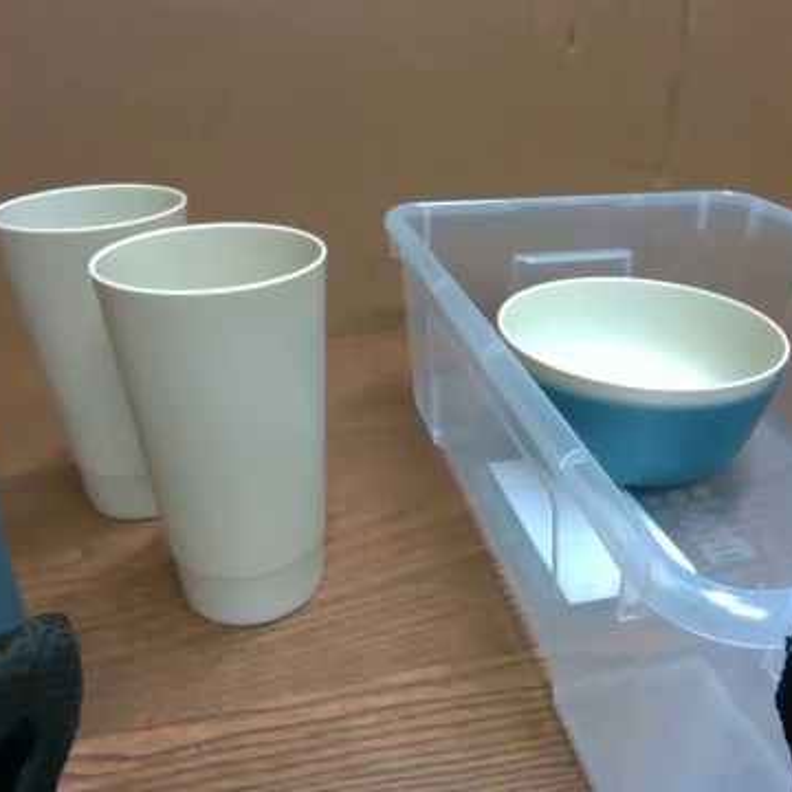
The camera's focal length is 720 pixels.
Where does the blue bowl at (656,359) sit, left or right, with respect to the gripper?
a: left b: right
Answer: b
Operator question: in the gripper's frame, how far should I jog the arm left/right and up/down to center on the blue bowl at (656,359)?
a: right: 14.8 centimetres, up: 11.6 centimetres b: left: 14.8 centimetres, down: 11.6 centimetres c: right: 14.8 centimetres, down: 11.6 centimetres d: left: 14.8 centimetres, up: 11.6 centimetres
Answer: c
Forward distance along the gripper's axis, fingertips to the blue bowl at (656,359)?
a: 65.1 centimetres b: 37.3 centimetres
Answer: b
